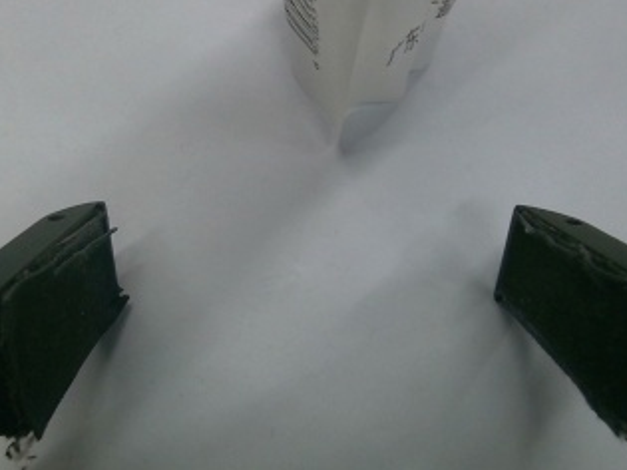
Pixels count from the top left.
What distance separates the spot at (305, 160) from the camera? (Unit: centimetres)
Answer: 11.9 centimetres
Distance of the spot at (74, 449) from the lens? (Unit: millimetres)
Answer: 85 millimetres
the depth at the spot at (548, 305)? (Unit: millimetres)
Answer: 83 millimetres
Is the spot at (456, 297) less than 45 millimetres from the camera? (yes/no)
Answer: No
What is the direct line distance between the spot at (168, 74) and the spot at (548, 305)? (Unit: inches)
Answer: 4.5 inches
